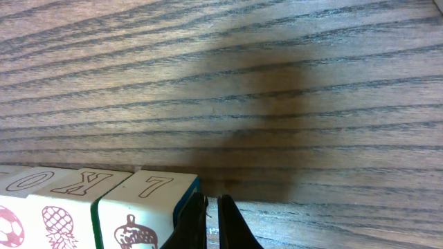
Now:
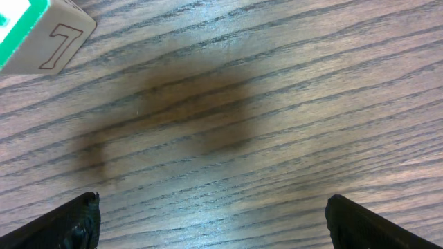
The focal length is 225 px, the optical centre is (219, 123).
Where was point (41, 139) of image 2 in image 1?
[376, 97]
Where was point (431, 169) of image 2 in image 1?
out of view
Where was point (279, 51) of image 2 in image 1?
out of view
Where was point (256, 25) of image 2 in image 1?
out of view
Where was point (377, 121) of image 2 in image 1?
out of view
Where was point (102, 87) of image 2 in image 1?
out of view
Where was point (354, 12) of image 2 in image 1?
out of view
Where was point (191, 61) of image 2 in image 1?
out of view
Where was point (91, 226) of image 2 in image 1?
on the gripper
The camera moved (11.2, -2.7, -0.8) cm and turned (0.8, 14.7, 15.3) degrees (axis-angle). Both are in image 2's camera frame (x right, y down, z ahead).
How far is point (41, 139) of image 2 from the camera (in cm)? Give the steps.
In image 1: (376, 97)
Lens distortion: small
Without the rotation = (376, 97) rotated by (-0.8, -14.7, -15.3) degrees = (292, 75)
Shift in x = 292 − 41 = 251 px
Pixels from centre = 292 − 219 = 73 px
Depth = (focal length × move right − pixels from centre × move ahead) ÷ shift = (225 × 11.2 − 73 × (-0.8)) ÷ 251 = (2520 − (-58.4)) ÷ 251 = 2578.4 ÷ 251 = 10.3 cm
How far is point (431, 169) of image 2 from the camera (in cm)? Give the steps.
In image 1: out of view, so can't triangulate
Estimated depth ≈ 12.3 cm
